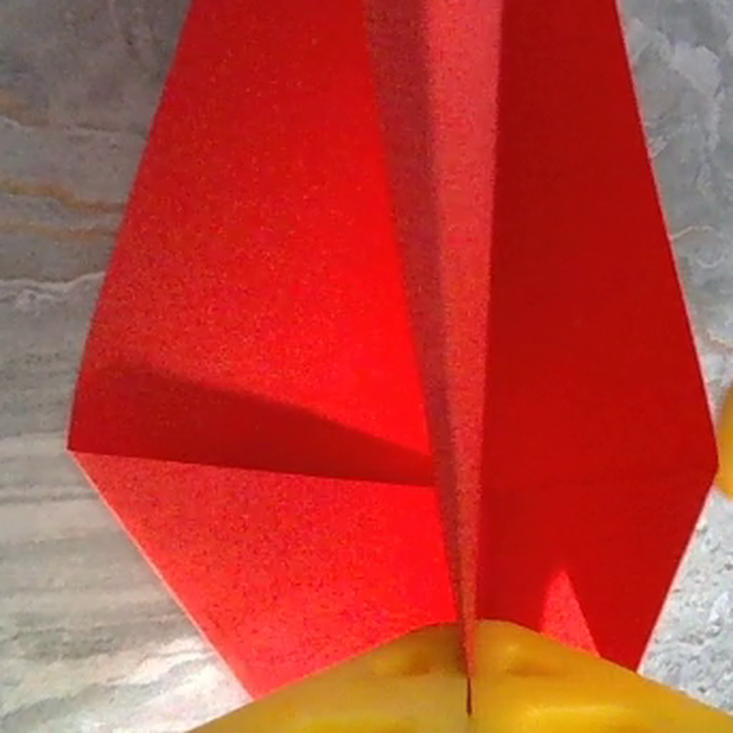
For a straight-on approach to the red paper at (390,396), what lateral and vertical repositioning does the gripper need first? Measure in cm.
Left 0.9 centimeters and up 2.0 centimeters.
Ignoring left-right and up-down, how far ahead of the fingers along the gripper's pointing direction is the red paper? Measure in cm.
2.6 centimeters.
